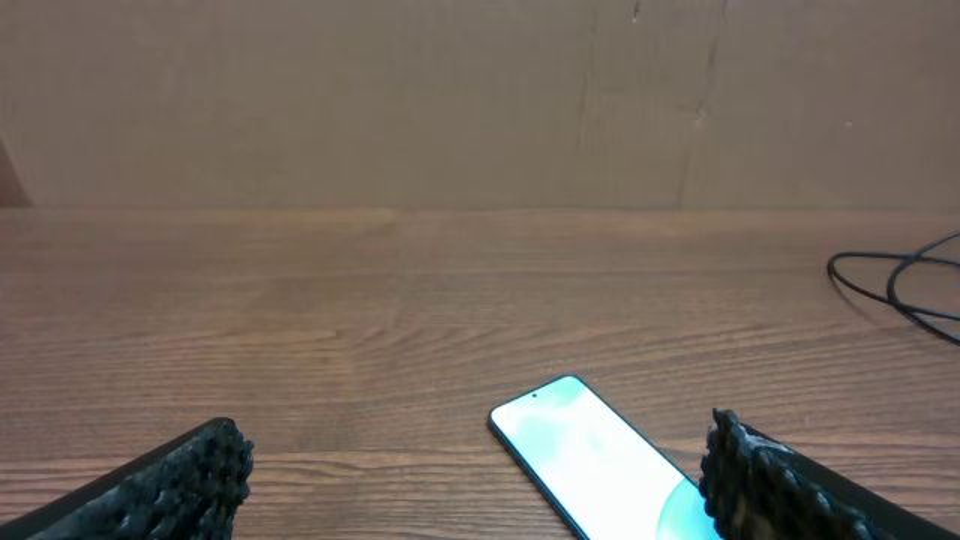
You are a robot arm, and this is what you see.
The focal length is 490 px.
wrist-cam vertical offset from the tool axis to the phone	down: 156 millimetres
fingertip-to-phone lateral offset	right: 78 millimetres
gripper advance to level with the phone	115 millimetres
